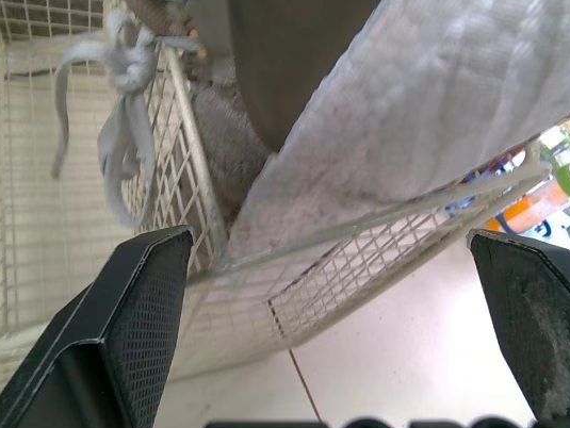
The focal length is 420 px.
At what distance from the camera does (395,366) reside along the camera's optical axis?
11.28 inches

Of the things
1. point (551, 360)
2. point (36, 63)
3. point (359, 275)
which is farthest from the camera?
point (36, 63)

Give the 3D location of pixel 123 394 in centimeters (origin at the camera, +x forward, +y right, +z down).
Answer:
(6.4, -2.5, 2.8)

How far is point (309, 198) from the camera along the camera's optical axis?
0.383 ft

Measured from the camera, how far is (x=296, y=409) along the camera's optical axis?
252 millimetres

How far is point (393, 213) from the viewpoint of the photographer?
0.450ft

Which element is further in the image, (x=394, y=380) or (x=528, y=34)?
(x=394, y=380)

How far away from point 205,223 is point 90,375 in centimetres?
6.7

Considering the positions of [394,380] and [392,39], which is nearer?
[392,39]

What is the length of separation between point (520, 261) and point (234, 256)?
0.243 ft

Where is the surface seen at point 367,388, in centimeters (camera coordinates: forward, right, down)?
(27.2, 5.5, 11.8)

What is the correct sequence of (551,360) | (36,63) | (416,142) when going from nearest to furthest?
1. (551,360)
2. (416,142)
3. (36,63)

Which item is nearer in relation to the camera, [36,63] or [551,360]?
[551,360]

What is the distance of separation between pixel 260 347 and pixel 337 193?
0.158 metres

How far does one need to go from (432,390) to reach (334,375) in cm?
7.6

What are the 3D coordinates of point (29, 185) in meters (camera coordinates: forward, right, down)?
(0.282, -0.171, -0.019)

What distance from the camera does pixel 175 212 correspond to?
5.89 inches

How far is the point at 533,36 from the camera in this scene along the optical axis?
0.083m

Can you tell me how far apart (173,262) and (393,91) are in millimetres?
60

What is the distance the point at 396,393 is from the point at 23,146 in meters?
0.312

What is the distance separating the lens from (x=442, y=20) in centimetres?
8.1

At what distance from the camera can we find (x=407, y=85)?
87 millimetres

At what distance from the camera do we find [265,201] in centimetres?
11.3
